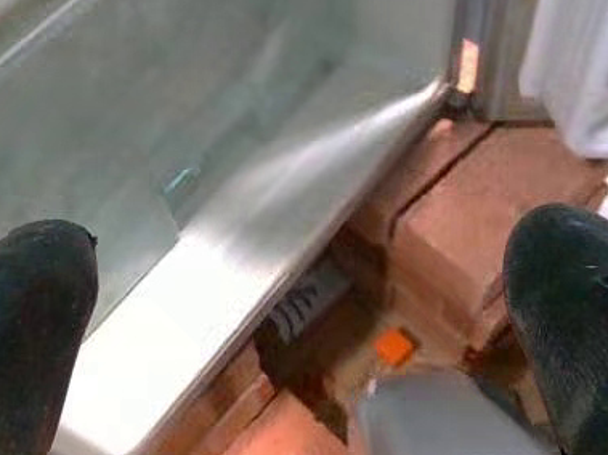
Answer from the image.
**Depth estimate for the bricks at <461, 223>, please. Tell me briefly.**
It's 21.2 inches away.

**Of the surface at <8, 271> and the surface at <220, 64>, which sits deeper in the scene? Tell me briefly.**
Looks like the surface at <220, 64>.

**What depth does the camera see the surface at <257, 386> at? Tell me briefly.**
The surface at <257, 386> sits about 22.0 inches away.

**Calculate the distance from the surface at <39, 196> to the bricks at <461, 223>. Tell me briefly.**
I'd say 13.0 inches.

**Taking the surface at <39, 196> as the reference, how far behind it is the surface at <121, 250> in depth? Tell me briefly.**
Looks like 3.0 inches.

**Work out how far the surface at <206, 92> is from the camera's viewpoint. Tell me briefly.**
Estimated at 17.5 inches.

